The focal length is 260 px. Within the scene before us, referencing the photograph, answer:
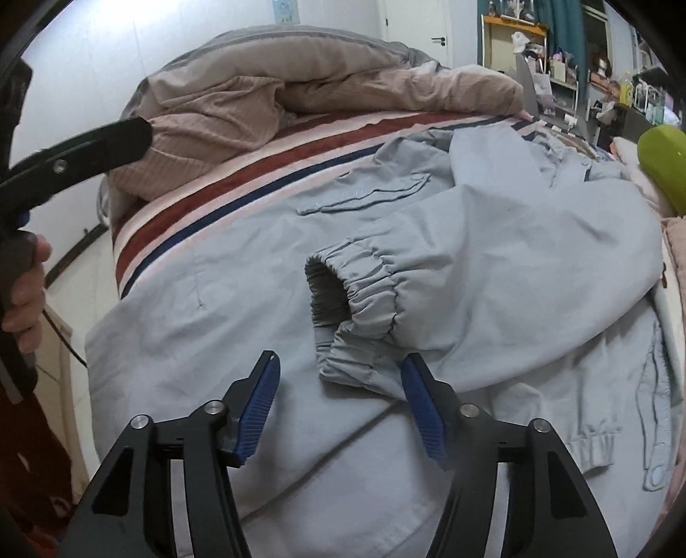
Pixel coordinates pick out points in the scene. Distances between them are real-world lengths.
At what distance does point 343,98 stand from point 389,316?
67.4cm

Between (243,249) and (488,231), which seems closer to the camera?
(488,231)

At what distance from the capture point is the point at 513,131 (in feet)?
1.09

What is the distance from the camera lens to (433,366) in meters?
0.12

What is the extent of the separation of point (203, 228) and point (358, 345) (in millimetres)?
261

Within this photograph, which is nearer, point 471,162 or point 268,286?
point 268,286

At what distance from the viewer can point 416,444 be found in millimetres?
107

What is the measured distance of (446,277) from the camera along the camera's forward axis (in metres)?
0.11

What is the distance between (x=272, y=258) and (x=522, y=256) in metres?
0.19

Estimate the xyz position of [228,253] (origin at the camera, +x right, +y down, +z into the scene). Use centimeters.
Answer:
(-10.2, -3.4, 22.9)

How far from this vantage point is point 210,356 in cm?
15.3

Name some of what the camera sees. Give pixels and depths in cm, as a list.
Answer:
- jacket (471,240): 13.4 cm
- elastic cuff (356,300): 10.4 cm

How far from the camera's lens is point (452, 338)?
0.385ft

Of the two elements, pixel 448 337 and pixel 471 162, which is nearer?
pixel 448 337

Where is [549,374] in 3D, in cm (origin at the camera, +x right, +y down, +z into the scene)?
(12.0, 4.8, 10.8)

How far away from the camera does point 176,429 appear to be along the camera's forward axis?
6.4cm

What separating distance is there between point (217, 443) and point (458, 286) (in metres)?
0.12

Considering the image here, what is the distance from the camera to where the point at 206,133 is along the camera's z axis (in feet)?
1.21
